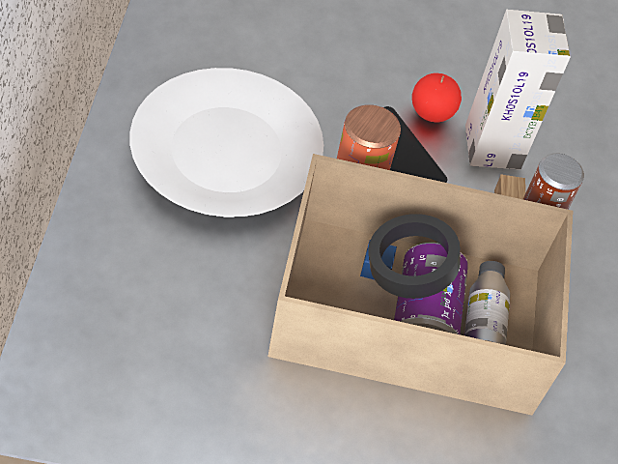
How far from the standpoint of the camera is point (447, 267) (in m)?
1.19

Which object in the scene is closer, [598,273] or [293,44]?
[598,273]

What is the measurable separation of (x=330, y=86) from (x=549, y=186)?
36.1 centimetres

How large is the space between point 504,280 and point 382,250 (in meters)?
0.15

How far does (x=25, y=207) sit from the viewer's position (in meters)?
1.66

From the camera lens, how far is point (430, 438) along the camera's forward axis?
3.872ft

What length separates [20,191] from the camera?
1.62m

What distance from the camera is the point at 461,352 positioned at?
1134 mm

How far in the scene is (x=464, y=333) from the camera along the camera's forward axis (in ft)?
4.04

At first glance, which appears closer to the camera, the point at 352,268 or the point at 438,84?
the point at 352,268

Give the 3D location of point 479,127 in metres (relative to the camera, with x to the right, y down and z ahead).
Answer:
(0.214, -0.132, 1.373)

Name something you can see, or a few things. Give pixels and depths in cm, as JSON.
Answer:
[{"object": "box", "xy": [517, 88], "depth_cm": 129.2}]

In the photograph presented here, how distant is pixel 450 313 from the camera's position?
119.0cm

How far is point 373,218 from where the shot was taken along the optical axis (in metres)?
1.30

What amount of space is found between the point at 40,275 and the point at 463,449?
0.51 metres

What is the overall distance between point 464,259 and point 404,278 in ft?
0.33

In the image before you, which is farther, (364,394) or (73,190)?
(73,190)

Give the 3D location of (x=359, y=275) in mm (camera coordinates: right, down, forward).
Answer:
(60, 51, 1289)
